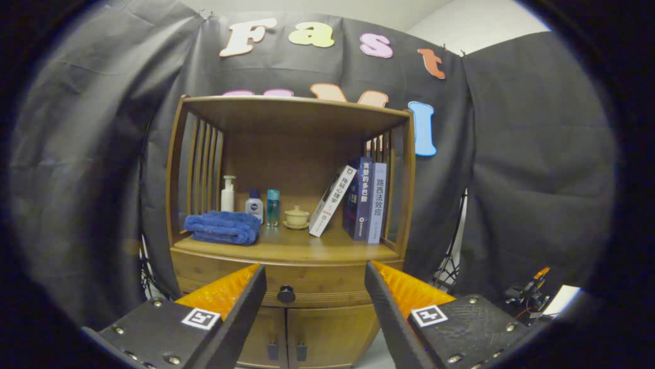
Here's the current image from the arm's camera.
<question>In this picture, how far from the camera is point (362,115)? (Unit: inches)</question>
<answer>19.2 inches</answer>
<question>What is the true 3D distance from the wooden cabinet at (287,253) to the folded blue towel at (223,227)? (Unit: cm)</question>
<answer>16.8 centimeters</answer>
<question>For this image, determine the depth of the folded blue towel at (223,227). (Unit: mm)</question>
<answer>434 millimeters</answer>
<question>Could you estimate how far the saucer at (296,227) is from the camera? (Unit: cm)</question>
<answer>64.2 centimeters</answer>
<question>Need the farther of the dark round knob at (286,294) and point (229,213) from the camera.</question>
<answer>Point (229,213)</answer>
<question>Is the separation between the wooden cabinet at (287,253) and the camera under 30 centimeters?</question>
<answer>No</answer>
